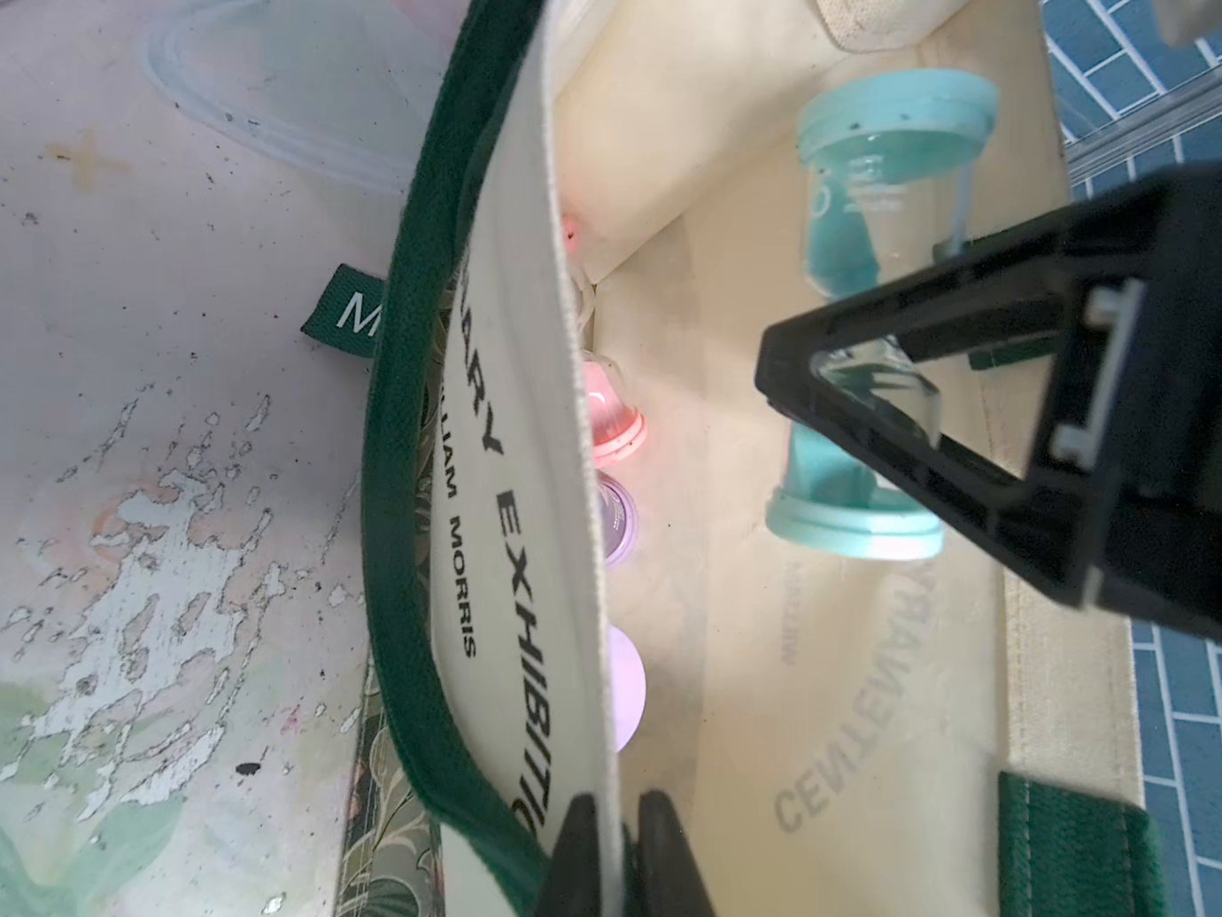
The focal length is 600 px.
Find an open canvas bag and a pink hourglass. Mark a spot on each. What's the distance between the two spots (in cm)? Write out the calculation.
Open canvas bag: pixel (757, 122), depth ≈ 18.7 cm
Pink hourglass: pixel (614, 419), depth ≈ 27.5 cm
Gap in the image plane ≈ 9.6 cm
Depth gap = 27.5 − 18.7 = 8.8 cm
Straight-line distance = √(gap in the image plane² + depth gap²) = √(9.6² + 8.8²) = 13.0 cm
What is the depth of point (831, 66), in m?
0.167
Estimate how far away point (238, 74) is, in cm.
26.5
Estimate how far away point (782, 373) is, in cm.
15.6
